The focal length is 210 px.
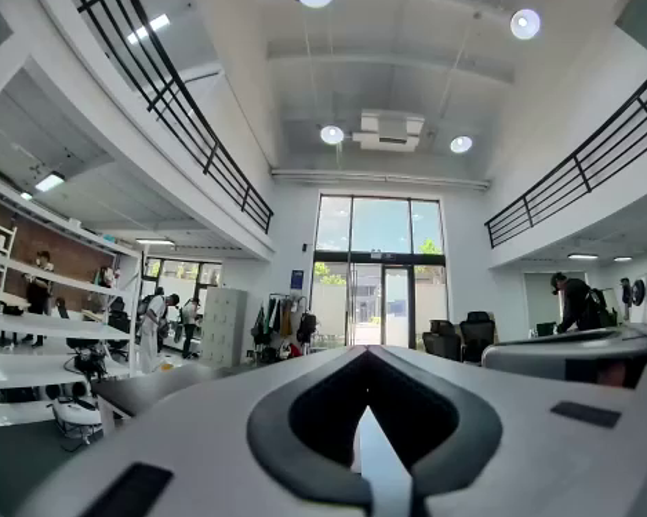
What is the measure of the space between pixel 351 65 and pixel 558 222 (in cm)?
540.4

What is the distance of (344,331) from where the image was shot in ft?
16.791

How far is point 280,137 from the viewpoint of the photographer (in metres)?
5.405

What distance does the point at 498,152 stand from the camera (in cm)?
390.4

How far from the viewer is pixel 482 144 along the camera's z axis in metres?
4.440

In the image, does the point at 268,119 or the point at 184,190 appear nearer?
the point at 184,190

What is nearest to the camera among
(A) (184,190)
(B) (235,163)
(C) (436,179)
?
(A) (184,190)

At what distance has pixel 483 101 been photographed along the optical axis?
10.751ft

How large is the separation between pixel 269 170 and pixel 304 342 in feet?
15.012

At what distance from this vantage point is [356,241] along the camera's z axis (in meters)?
5.608

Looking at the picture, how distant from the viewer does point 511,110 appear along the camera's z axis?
9.785 feet

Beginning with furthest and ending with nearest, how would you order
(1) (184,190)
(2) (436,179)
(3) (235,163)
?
(2) (436,179) → (3) (235,163) → (1) (184,190)

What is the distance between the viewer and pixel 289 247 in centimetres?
548.4

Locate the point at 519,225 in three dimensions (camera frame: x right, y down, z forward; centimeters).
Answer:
(452.8, -71.9, 348.5)

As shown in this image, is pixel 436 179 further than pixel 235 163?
Yes

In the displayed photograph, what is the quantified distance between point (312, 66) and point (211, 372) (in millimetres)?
5384

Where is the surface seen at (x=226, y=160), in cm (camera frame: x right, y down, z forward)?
(-189.5, -181.3, 365.6)

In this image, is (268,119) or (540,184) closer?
(540,184)

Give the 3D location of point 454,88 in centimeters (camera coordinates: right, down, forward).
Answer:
(287.9, -397.9, 328.2)

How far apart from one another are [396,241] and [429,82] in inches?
163.65

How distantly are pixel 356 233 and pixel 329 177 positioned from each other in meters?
1.747

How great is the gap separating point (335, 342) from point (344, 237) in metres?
2.775

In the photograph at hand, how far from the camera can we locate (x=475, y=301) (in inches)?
174.10
